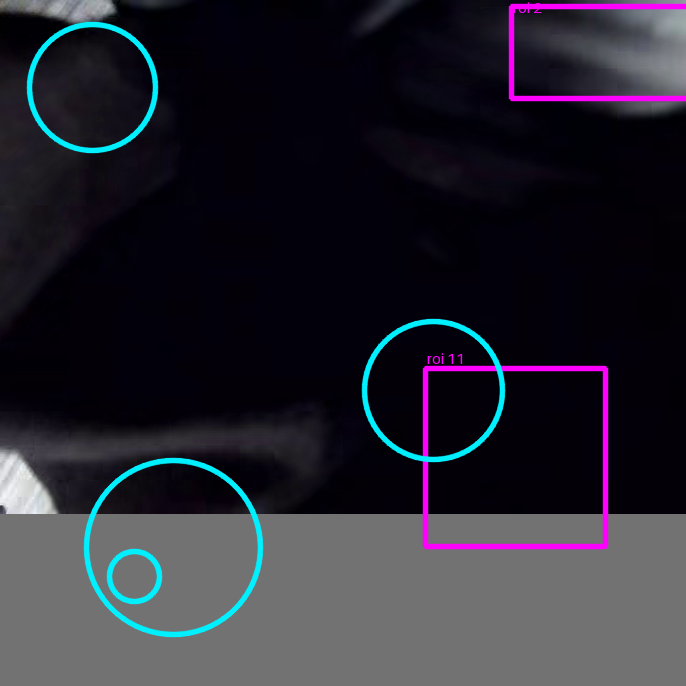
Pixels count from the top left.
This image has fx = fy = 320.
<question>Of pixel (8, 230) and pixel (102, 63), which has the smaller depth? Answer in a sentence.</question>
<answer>In this photo, of pixel (8, 230) and pixel (102, 63), the one closer to the camera is pixel (8, 230).</answer>
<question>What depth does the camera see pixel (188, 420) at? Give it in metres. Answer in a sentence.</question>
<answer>Relative to the camera, pixel (188, 420) sits at a depth of 0.071 m.</answer>
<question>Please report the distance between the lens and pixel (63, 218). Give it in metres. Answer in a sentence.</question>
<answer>In this image, the depth of pixel (63, 218) is roughly 0.084 m.</answer>
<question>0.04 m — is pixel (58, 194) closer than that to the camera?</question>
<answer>no</answer>
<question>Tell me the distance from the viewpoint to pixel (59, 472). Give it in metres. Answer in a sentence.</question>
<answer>In this image, the depth of pixel (59, 472) is roughly 0.068 m.</answer>
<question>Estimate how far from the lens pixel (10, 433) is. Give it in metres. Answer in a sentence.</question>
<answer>In camera coordinates, pixel (10, 433) has a depth of 0.066 m.</answer>
